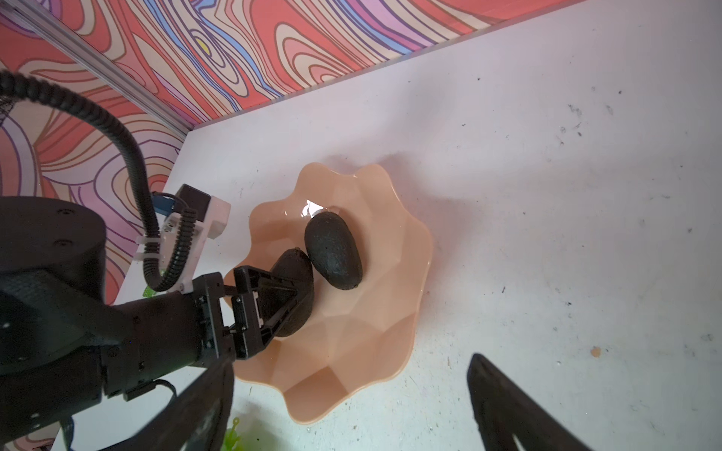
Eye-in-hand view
1. gripper close to the avocado at pixel [329, 240]: should it move right or left to line up?
Left
2. Which way in the image, up or down, should the robot move the fruit bowl at pixel [349, 350] to put it at the avocado at pixel [329, 240]?
Up
3. Say the robot moves its gripper 100 millimetres forward in the direction it's pointing. Would the fingertips end up short of where they'd be level with the avocado at pixel [329, 240]? (Y/N)
Y
